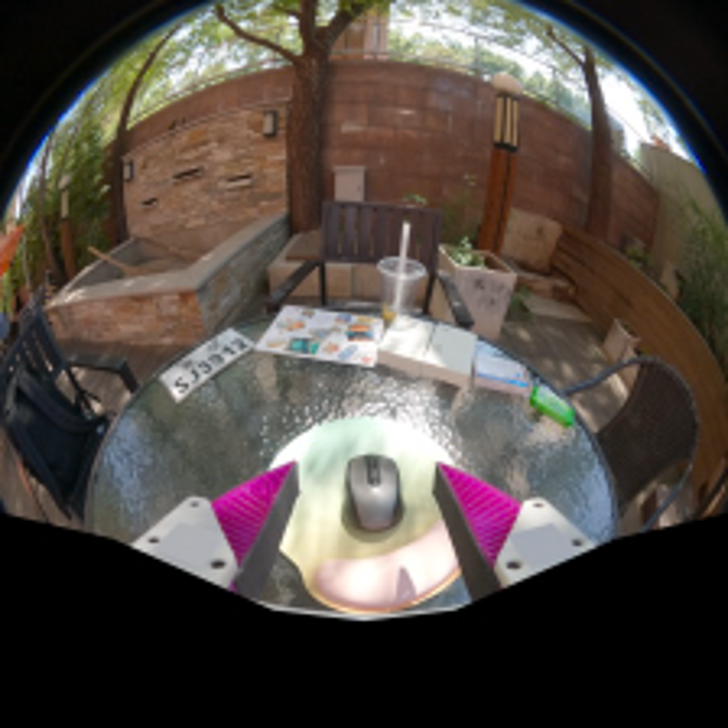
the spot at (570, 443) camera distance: 1.1 ft
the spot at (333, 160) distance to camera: 8.4 ft
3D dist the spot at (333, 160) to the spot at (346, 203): 7.4 ft
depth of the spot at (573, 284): 8.3 ft
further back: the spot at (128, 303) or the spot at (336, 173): the spot at (336, 173)
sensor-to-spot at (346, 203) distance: 3.3 ft
